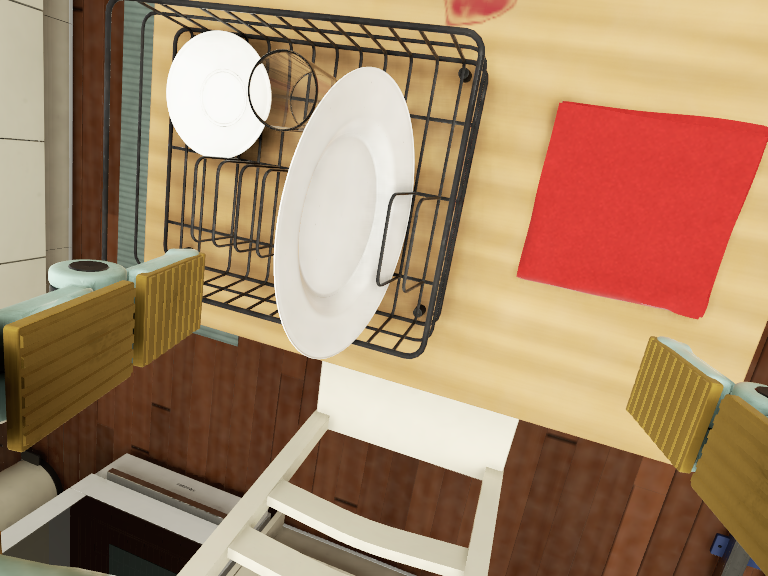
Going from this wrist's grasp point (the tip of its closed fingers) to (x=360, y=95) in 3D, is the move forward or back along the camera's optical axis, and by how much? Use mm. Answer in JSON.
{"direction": "forward", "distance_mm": 217}

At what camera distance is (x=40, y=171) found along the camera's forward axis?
1.532 m

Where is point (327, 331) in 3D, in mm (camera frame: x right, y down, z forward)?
(-54, 41, 474)

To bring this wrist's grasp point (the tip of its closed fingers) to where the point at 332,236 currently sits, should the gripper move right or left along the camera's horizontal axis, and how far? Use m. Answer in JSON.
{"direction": "left", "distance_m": 0.062}

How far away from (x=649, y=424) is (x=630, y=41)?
0.473 metres

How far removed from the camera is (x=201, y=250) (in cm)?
71.8

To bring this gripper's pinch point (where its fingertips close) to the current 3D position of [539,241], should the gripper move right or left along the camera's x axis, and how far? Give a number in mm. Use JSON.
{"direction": "right", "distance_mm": 164}

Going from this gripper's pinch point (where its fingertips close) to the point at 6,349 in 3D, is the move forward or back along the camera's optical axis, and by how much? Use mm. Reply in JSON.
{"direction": "back", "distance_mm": 88}

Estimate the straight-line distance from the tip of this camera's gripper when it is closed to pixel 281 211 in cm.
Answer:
18.5

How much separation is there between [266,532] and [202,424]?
43.3 centimetres

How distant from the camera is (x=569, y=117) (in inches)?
21.00

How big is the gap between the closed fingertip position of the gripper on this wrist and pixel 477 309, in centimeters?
42.8

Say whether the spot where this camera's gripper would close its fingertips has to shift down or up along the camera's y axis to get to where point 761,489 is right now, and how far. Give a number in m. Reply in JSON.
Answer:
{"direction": "down", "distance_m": 0.034}

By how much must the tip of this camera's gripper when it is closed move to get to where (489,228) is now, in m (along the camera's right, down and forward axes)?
(0.112, -0.088, 0.391)

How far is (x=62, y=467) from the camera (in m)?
2.031

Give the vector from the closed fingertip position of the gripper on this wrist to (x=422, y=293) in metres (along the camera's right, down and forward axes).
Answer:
(0.036, -0.010, 0.432)

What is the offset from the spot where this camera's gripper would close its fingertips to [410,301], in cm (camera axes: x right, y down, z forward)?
(2.1, 0.0, 43.9)

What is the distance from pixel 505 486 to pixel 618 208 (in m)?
1.144

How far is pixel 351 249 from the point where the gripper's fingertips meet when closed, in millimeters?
323

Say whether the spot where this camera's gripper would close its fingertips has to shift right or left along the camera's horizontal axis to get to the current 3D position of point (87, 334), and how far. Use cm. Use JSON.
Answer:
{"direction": "left", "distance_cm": 9.2}
